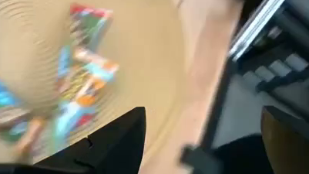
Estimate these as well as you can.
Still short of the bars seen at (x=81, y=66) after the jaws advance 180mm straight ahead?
No.

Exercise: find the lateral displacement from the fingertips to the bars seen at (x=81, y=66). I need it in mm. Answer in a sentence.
The lateral shift required before the jaws line up with the bars seen at (x=81, y=66) is 106mm to the left.

